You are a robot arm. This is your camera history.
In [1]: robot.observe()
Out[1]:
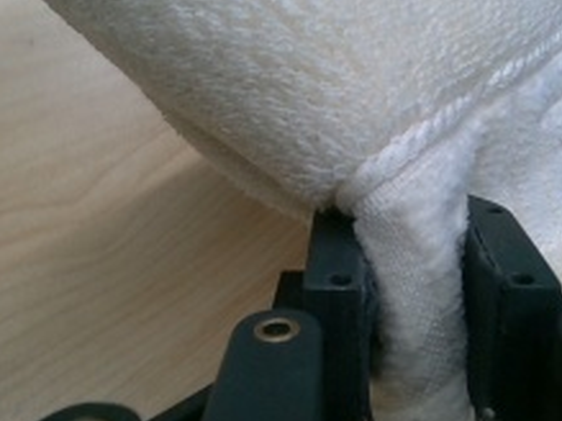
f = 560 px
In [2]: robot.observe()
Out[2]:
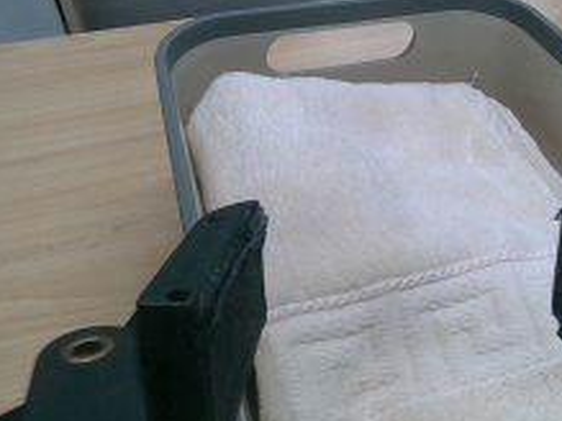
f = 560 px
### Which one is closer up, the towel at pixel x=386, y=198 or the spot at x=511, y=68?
the towel at pixel x=386, y=198

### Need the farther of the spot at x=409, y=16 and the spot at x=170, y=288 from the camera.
the spot at x=409, y=16

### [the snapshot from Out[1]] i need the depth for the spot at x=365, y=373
0.080 meters

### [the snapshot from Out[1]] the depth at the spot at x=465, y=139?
0.091 meters

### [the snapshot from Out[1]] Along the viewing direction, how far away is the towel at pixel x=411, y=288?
0.087 meters

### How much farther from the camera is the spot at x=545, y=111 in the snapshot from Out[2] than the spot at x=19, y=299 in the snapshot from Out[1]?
0.074 meters

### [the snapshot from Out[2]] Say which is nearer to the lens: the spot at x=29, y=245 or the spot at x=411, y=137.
the spot at x=411, y=137

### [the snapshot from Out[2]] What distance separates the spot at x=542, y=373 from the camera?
0.167 meters

